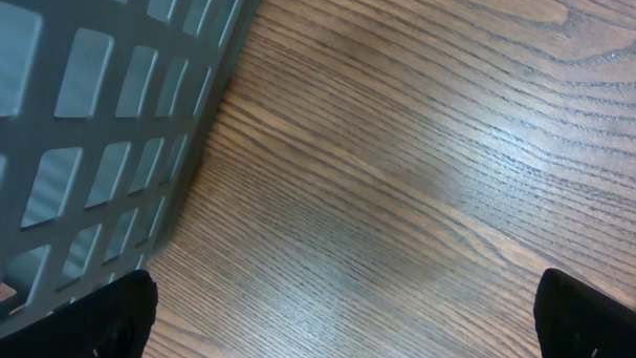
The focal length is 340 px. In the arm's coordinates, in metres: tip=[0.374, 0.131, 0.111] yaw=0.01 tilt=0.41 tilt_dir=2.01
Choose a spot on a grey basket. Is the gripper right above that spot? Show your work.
Grey basket: at (119, 47)
Spot straight below the gripper: (369, 208)
Offset right in the picture ≈ -0.084 m
Offset up in the picture ≈ 0.075 m
Picture right, in the arm's axes = (cos(yaw), sin(yaw)) = (cos(0.01), sin(0.01)) = (1.000, 0.010)
Picture up, in the arm's axes = (-sin(yaw), cos(yaw)) = (-0.010, 1.000)
Move = offset right × picture right + offset up × picture up = -0.084 × (1.000, 0.010) + 0.075 × (-0.010, 1.000) = (-0.085, 0.074) m
Goal = tip + move = (0.374, 0.131) + (-0.085, 0.074) = (0.289, 0.205) m
Distance to move = √((-0.085)² + 0.074²) = 0.113 m
Lined up (within 0.02 m)? 0.113 ≥ 0.02, so no
